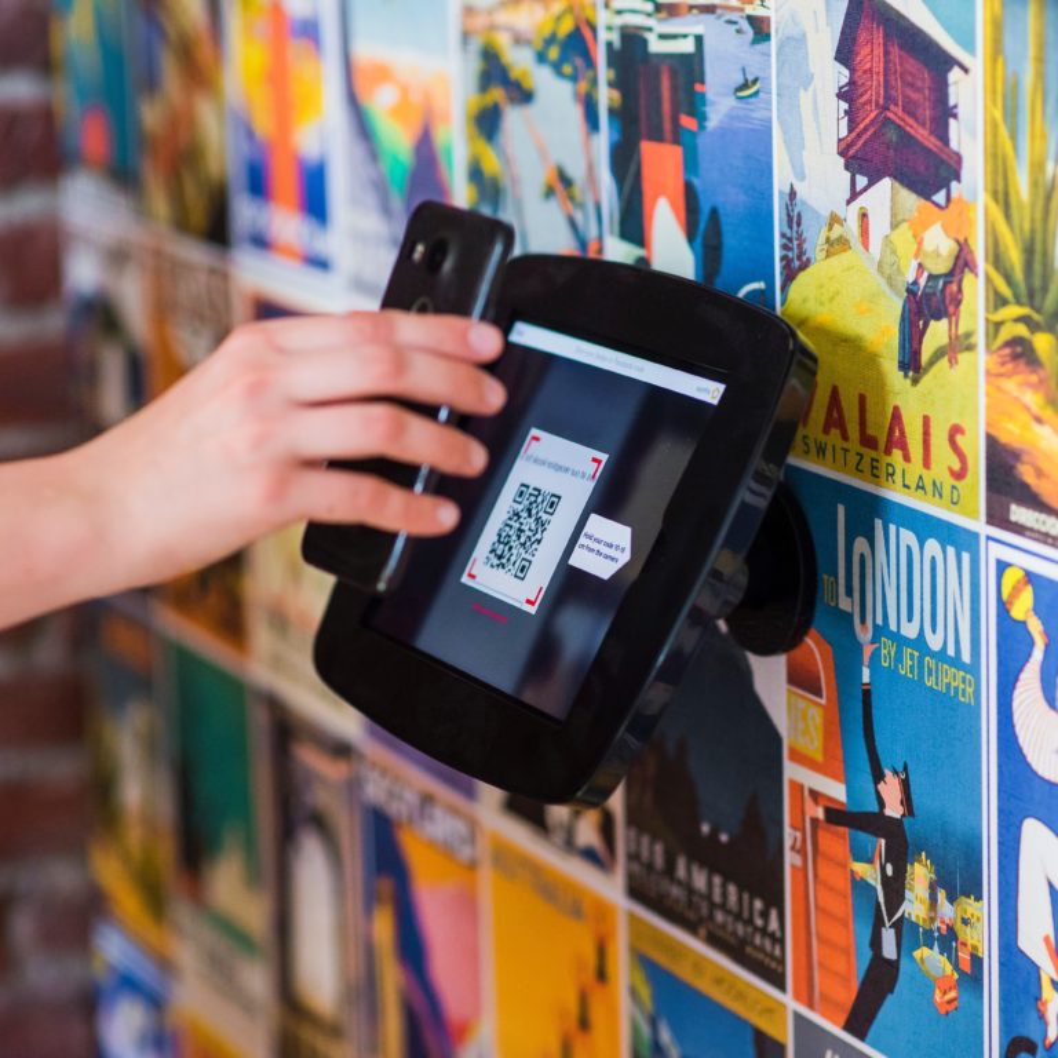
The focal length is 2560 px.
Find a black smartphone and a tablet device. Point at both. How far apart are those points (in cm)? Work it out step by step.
Black smartphone: pixel (415, 285), depth: about 105.7 cm
Tablet device: pixel (580, 529), depth: about 97.6 cm
Gap in the image plane: about 12.1 cm
Depth gap = 105.7 - 97.6 = 8.1 cm
Distance = sqrt(gap in the image plane^2 + depth gap^2) = sqrt(12.1^2 + 8.1^2) = 14.6 cm
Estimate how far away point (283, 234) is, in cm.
138.0
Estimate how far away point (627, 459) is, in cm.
96.7
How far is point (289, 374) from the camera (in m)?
1.02
